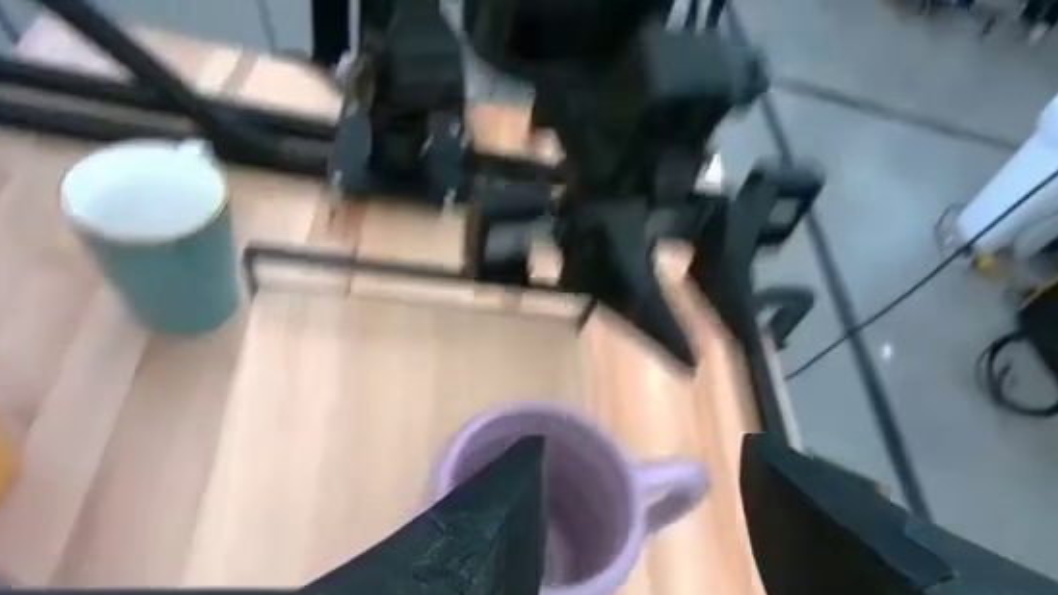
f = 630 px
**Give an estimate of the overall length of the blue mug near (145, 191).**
136 mm

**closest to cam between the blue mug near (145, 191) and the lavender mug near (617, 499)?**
The lavender mug

